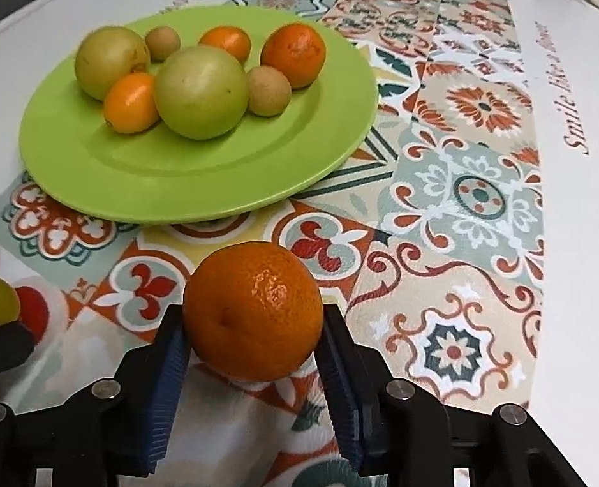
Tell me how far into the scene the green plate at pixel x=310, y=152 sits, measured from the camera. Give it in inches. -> Approximately 7.2 in.
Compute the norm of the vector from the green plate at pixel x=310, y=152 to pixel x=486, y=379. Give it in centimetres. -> Approximately 13.0 cm.
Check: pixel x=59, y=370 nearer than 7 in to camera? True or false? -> True.
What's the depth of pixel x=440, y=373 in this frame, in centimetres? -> Approximately 14.5 cm.
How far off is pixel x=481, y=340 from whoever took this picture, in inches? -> Approximately 6.1 in.
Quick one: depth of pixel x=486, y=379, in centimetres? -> Approximately 14.4 cm.
